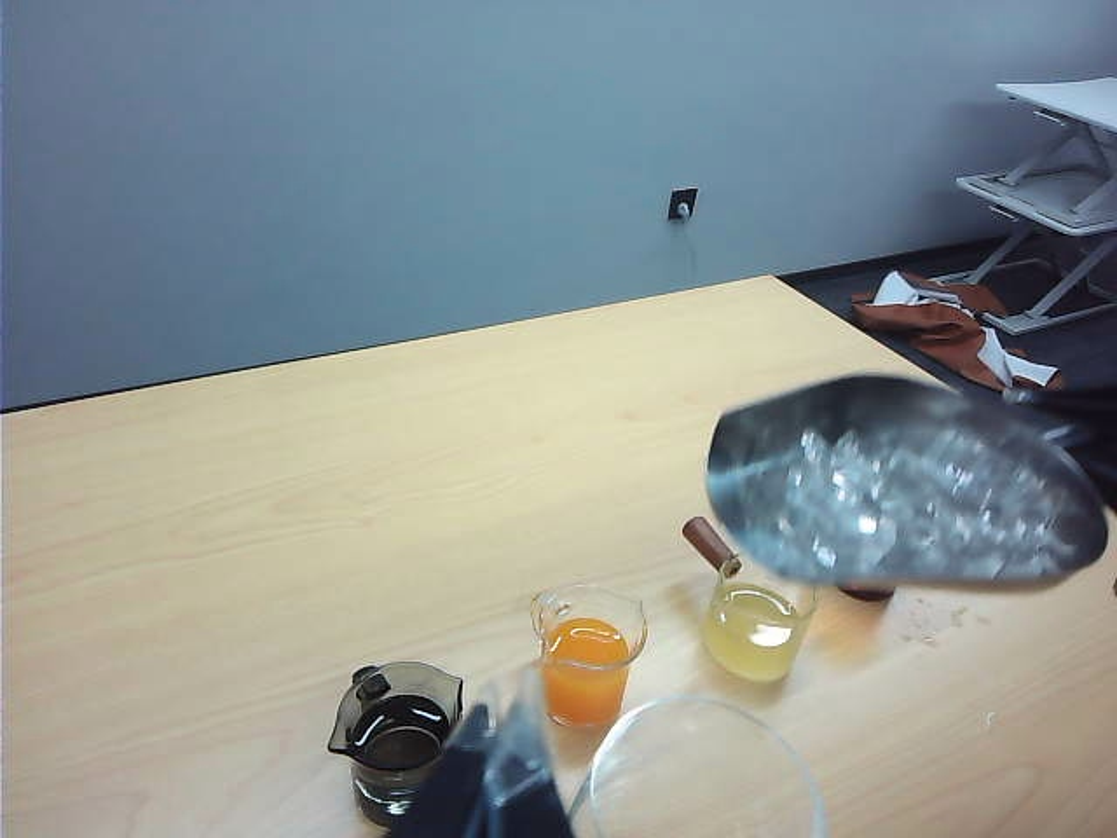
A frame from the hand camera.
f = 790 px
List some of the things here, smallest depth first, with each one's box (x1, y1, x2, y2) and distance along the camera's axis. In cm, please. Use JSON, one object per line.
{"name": "glass cup with dark liquid", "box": [328, 662, 463, 826], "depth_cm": 39.6}
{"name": "glass cup with orange juice", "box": [531, 585, 648, 726], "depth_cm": 45.6}
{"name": "glass cup with yellow liquid", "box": [684, 519, 817, 683], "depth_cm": 49.1}
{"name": "brown wooden handle", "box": [682, 517, 737, 569], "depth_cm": 53.5}
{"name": "black power outlet", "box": [667, 187, 698, 220], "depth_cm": 236.8}
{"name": "brown cloth", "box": [853, 272, 1063, 391], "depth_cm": 269.3}
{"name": "white folding stand", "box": [937, 77, 1117, 335], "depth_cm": 276.7}

